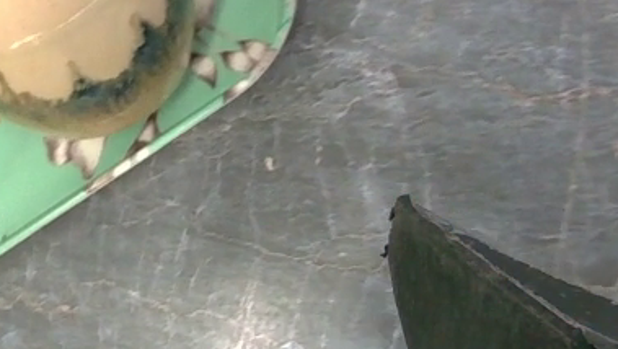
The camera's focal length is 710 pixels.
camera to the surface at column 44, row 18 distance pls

Approximately 20.5 centimetres.

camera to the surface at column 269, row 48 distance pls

Approximately 26.4 centimetres.

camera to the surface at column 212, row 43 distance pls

Approximately 28.7 centimetres.

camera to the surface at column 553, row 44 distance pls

Approximately 25.5 centimetres.

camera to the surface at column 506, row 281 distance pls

Approximately 10.4 centimetres.

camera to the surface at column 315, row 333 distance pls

Approximately 26.1 centimetres.

